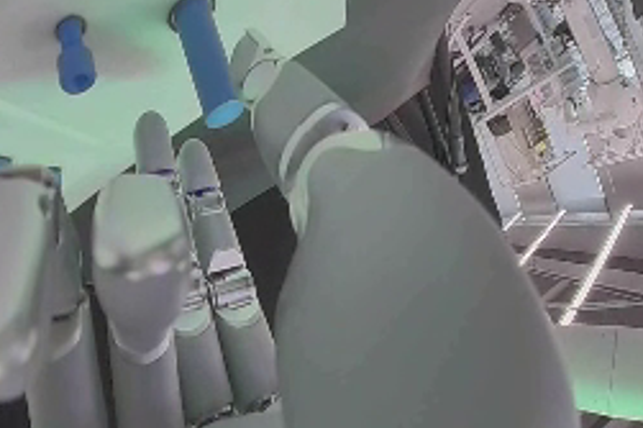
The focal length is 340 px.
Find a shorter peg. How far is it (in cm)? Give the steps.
Position in the image: (75, 52)
Edges: (67, 17), (80, 93)
Apparent span = sqrt((80 - 67)^2 + (93 - 17)^2) = 77 px
Physical span: about 2.4 cm
Depth = focal length * physical span / apparent span = 340 * 2.4 / 77 = 10.6 cm
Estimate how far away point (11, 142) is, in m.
0.132
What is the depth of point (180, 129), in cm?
24.3
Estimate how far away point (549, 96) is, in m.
2.824
